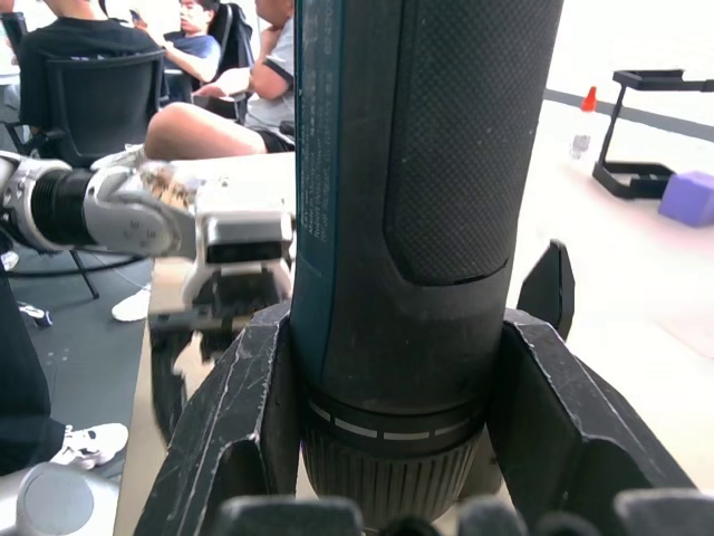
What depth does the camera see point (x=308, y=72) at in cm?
6.1 cm

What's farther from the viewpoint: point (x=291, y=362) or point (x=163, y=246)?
Point (x=163, y=246)

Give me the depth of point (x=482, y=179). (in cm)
6.0 cm

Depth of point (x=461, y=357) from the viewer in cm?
7.0 cm

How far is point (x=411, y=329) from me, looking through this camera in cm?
6.5 cm

